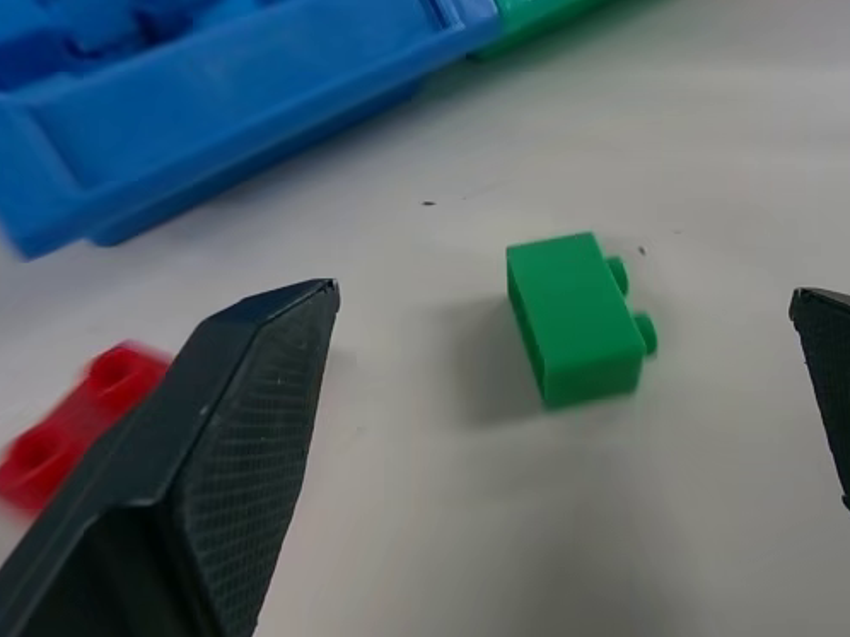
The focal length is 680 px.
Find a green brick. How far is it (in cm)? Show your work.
Pixel: (572, 316)
Edge pixels: (558, 238), (607, 396)
Apparent span = √((607 − 558)² + (396 − 238)²) = 165 px
Physical span ≈ 3.3 cm
Depth = focal length × physical span / apparent span = 680 × 3.3 / 165 = 13.6 cm
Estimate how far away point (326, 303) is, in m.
0.095
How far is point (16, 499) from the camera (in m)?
0.105
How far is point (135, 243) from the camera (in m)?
0.166
